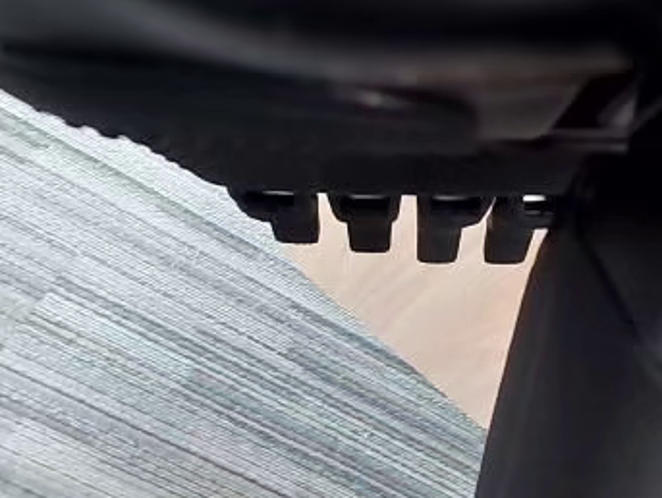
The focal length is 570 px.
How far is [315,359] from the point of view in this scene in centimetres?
64.4

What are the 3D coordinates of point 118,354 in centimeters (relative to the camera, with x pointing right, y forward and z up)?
(-21.2, 60.5, -10.7)

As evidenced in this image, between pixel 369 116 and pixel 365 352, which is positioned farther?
pixel 365 352

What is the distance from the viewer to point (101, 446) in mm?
566

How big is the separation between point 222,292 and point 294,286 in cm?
7.9

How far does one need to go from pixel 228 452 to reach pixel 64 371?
0.17 metres

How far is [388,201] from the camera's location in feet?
0.37

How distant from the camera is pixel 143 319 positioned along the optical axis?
62.5cm

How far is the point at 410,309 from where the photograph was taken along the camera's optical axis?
52.3 centimetres

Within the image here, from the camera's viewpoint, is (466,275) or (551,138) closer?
(551,138)

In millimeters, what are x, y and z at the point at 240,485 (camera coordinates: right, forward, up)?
(-92, 574, -238)

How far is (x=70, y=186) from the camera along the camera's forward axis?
670 mm

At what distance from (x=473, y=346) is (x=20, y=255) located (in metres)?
0.46

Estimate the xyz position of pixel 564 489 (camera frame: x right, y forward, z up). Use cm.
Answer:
(2.2, 5.0, -2.3)

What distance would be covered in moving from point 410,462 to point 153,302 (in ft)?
1.07

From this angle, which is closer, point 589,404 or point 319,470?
point 589,404

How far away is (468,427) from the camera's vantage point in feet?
2.12

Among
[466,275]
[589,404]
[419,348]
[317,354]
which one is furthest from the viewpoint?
[317,354]

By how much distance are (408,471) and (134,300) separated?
13.60 inches

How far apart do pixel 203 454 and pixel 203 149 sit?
0.56 metres

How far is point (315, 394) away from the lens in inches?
24.70

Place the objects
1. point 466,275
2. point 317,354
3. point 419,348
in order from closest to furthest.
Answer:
point 466,275 → point 419,348 → point 317,354

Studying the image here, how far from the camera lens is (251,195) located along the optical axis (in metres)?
0.11
